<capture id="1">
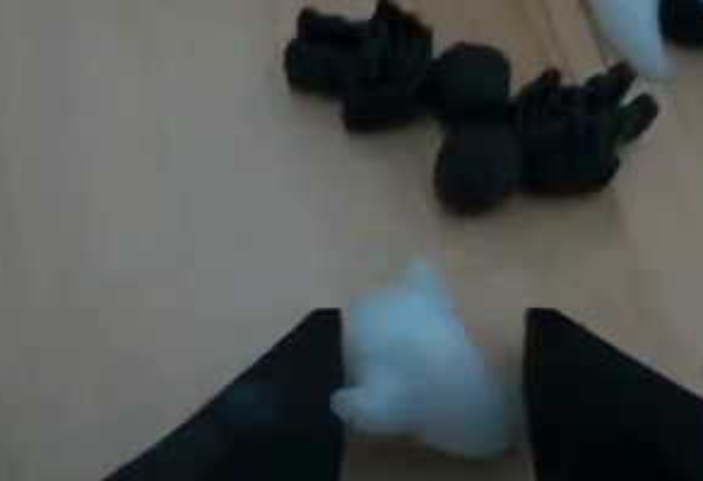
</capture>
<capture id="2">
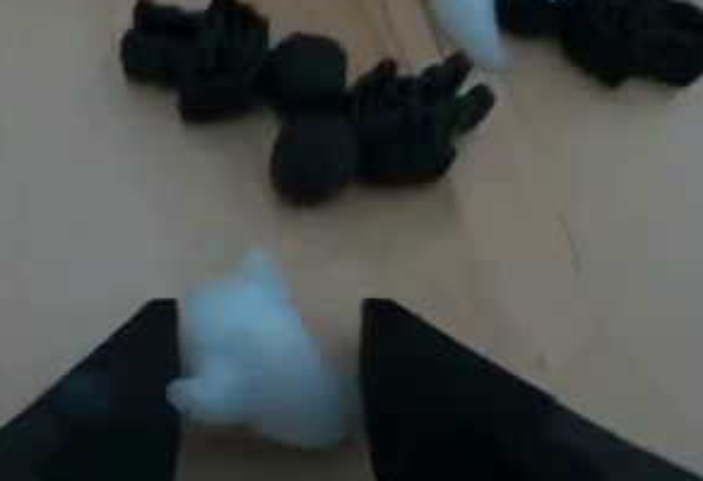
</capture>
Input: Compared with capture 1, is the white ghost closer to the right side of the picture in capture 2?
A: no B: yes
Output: A
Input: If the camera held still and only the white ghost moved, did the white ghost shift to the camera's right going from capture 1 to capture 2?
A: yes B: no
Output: B
